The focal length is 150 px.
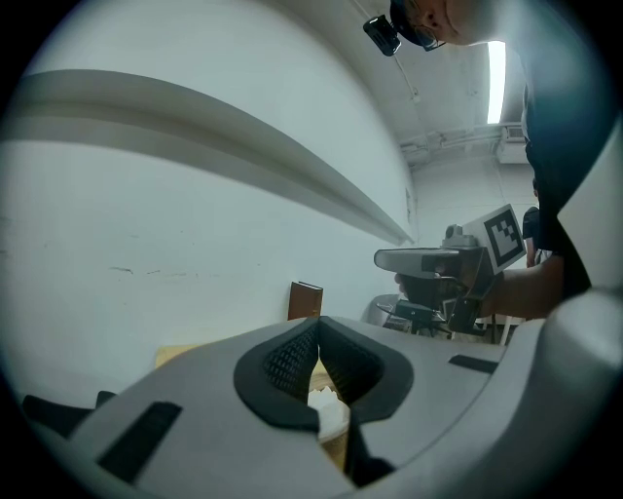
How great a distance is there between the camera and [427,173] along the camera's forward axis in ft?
7.72

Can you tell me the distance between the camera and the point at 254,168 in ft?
1.71

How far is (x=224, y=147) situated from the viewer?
42.5cm

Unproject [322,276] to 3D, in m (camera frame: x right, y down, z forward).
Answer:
(0.052, 0.163, 0.816)

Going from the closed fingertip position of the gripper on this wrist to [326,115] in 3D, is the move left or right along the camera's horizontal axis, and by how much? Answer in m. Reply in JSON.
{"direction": "right", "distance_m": 0.059}

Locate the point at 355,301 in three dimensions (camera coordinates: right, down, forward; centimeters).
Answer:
(33.6, 43.1, 110.3)

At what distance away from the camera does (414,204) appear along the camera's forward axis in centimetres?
242.3

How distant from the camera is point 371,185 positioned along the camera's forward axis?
94.0 cm

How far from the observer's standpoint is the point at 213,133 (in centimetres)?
38.5

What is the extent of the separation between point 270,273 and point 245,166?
437 mm

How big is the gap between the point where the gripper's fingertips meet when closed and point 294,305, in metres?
0.56

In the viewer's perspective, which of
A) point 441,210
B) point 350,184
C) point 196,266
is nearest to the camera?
point 196,266

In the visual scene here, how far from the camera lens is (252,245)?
0.53 m

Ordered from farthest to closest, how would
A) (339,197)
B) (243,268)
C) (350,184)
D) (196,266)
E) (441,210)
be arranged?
1. (441,210)
2. (339,197)
3. (350,184)
4. (243,268)
5. (196,266)

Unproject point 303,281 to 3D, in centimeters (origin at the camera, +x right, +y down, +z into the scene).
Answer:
(-5.0, 16.7, 71.1)

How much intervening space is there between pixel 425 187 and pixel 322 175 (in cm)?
289.3

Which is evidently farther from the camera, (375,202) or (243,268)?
(375,202)

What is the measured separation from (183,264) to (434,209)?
11.177ft

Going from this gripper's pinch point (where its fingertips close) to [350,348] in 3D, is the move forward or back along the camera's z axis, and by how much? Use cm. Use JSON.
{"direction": "back", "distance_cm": 3.9}

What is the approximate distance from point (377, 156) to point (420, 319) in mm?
1306

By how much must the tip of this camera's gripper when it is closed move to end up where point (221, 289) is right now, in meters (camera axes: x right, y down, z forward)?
(-0.324, 0.093, 0.337)

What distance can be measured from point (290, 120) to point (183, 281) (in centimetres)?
65.9

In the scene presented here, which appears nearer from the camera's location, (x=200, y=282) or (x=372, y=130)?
(x=200, y=282)

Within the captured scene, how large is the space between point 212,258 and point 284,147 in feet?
1.59

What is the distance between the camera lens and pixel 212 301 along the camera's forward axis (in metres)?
0.42

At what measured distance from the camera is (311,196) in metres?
0.75

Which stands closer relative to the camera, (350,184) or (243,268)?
(243,268)
